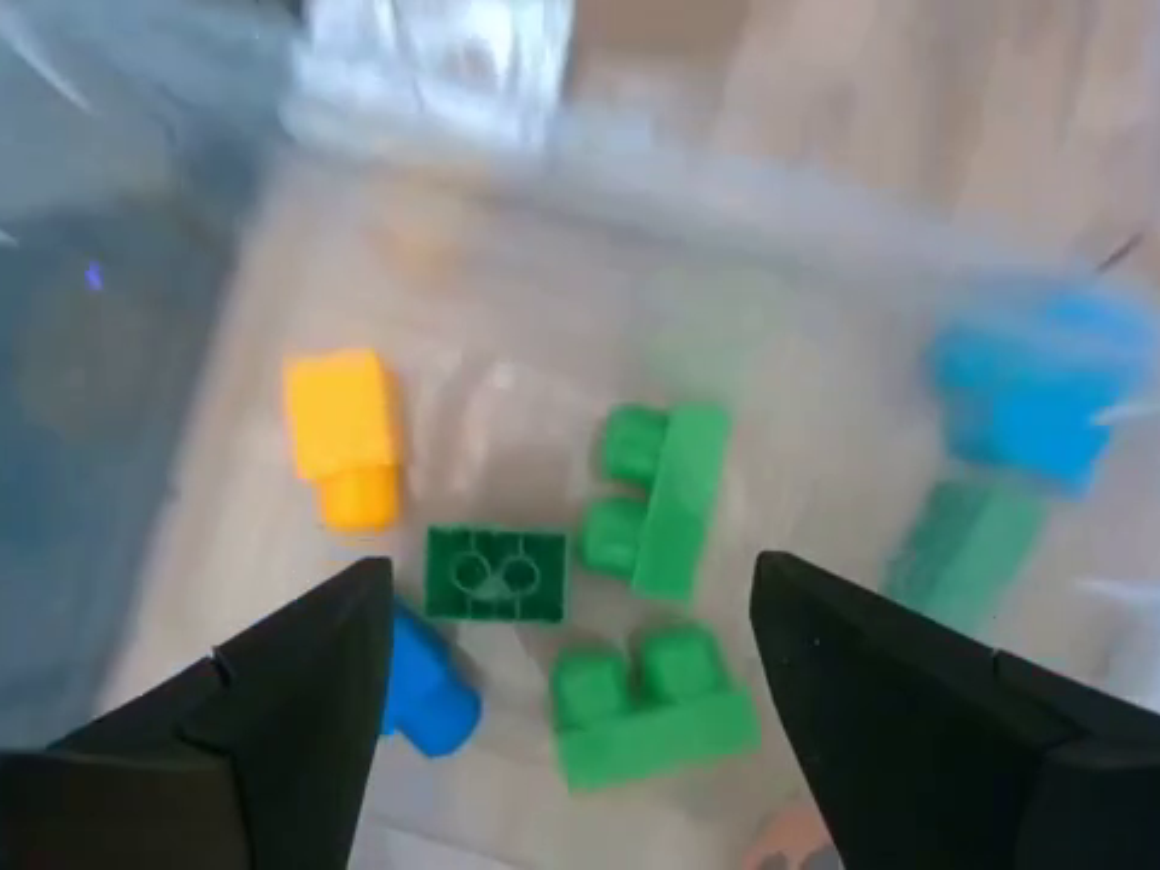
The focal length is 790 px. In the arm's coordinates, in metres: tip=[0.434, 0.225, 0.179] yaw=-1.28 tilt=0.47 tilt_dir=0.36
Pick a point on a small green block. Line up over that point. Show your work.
Small green block: pixel (496, 576)
Going straight down, the gripper lands at: (546, 554)
Gap right in the picture ≈ -0.016 m
Gap up in the picture ≈ -0.007 m
Picture right, in the arm's axes = (cos(yaw), sin(yaw)) = (cos(-1.28), sin(-1.28)) = (0.287, -0.958)
Picture up, in the arm's axes = (-sin(yaw), cos(yaw)) = (0.958, 0.287)
Move = gap right × picture right + gap up × picture up = -0.016 × (0.287, -0.958) + (-0.007) × (0.958, 0.287) = (-0.011, 0.013) m
Goal = tip + move = (0.434, 0.225) + (-0.011, 0.013) = (0.423, 0.238) m
Distance to move = √((-0.011)² + 0.013²) = 0.017 m
Lined up before the move (within 0.02 m)? 0.017 < 0.02, so yes
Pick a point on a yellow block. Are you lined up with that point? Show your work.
Yellow block: pixel (344, 436)
Going straight down, the gripper lands at: (546, 554)
Gap right in the picture ≈ -0.065 m
Gap up in the picture ≈ 0.038 m
Picture right, in the arm's axes = (cos(yaw), sin(yaw)) = (cos(-1.28), sin(-1.28)) = (0.287, -0.958)
Picture up, in the arm's axes = (-sin(yaw), cos(yaw)) = (0.958, 0.287)
Move = gap right × picture right + gap up × picture up = -0.065 × (0.287, -0.958) + 0.038 × (0.958, 0.287) = (0.018, 0.073) m
Goal = tip + move = (0.434, 0.225) + (0.018, 0.073) = (0.452, 0.298) m
Distance to move = √(0.018² + 0.073²) = 0.075 m
Lined up (within 0.02 m)? 0.075 ≥ 0.02, so no
